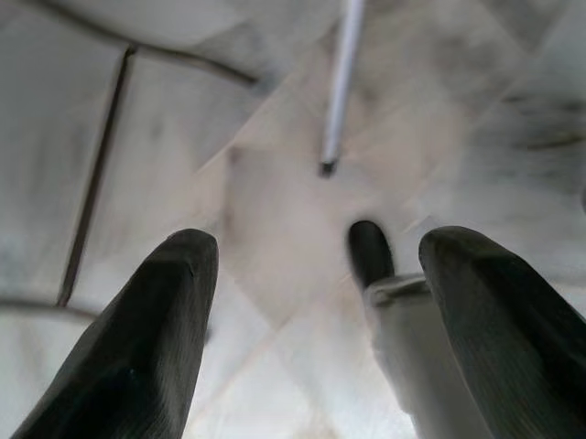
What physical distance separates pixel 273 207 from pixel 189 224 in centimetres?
15.8

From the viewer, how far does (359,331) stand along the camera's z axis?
0.611 m

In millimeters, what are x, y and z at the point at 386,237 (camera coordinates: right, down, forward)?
(152, 35, 619)

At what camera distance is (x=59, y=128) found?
0.842 m

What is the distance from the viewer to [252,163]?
25.73 inches

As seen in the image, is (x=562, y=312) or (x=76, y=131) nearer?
(x=562, y=312)

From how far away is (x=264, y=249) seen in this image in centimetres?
64.1

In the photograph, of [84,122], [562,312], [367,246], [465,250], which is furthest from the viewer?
[84,122]

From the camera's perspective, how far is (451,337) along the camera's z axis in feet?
0.285

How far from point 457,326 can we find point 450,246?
0.019 meters

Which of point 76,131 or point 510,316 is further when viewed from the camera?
point 76,131

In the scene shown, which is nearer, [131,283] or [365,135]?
[131,283]

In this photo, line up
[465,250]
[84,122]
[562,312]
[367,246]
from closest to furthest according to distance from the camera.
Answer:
[562,312] → [465,250] → [367,246] → [84,122]

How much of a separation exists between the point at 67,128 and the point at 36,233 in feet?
0.810

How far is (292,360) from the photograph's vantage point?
2.041 ft

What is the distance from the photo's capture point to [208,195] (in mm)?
662

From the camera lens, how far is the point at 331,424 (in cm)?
60.8

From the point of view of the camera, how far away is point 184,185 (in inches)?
26.53

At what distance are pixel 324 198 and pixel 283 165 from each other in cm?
9.2

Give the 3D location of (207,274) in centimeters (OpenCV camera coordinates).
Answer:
(-2.1, 1.4, 8.8)

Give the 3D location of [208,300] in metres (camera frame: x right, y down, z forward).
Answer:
(-0.022, 0.021, 0.091)

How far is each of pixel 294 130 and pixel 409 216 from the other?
0.247 metres

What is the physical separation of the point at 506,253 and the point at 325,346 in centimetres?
57.8
